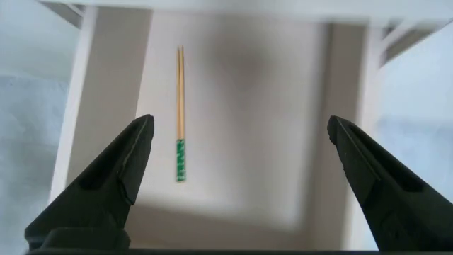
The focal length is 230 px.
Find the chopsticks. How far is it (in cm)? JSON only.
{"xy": [180, 112], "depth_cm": 40.2}
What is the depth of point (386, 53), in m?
0.260
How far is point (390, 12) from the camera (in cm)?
20.4
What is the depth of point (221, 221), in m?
0.390
